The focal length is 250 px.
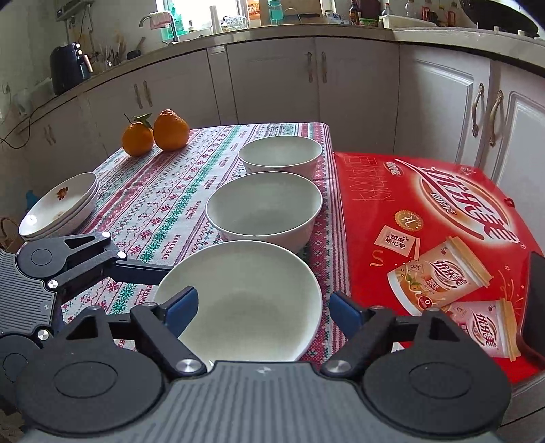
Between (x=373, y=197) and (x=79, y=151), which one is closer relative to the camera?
(x=373, y=197)

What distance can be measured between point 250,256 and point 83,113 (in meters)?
1.53

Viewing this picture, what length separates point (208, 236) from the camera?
28.4cm

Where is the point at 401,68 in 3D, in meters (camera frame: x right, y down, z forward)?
(0.593, -0.711, 0.800)

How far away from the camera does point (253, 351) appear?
0.14m

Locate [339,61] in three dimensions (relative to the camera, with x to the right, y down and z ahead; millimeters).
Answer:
(318, -729, 856)

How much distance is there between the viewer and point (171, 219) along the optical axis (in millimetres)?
321

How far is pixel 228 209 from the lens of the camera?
26.4 cm

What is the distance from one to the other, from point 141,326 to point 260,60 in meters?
1.13

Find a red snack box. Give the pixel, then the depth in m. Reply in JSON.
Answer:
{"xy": [436, 218], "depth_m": 0.279}

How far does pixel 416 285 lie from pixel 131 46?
1929 millimetres

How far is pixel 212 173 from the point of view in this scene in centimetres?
40.4

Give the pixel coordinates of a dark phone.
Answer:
(533, 300)

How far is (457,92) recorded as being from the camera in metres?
0.47

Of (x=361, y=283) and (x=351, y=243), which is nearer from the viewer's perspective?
(x=361, y=283)

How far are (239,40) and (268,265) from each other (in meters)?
1.05

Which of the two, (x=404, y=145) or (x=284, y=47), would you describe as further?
(x=404, y=145)

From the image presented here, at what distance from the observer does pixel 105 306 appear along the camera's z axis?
0.716 ft

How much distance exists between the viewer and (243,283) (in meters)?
0.18
